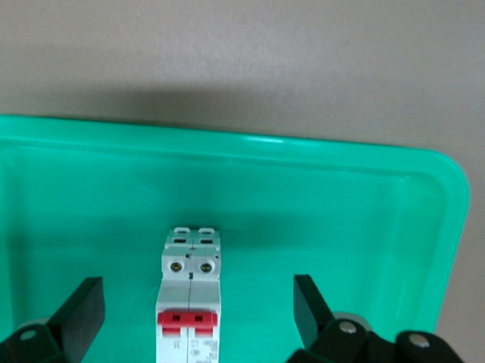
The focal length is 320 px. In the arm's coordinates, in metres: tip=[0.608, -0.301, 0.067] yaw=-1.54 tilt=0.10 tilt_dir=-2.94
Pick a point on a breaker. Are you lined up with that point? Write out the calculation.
Breaker: at (190, 305)
Spot straight below the gripper: (200, 249)
Error right in the picture ≈ -0.006 m
Error up in the picture ≈ -0.019 m
Picture right, in the arm's axes = (cos(yaw), sin(yaw)) = (cos(-1.54), sin(-1.54)) = (0.031, -1.000)
Picture up, in the arm's axes = (-sin(yaw), cos(yaw)) = (1.000, 0.031)
Move = error right · picture right + error up · picture up = -0.006 · (0.031, -1.000) + (-0.019) · (1.000, 0.031) = (-0.019, 0.005) m
Goal = tip + move = (0.608, -0.301) + (-0.019, 0.005) = (0.589, -0.296) m
Length of the move = √((-0.019)² + 0.005²) = 0.01965 m
Lined up (within 0.02 m)? 0.01965 < 0.02, so yes
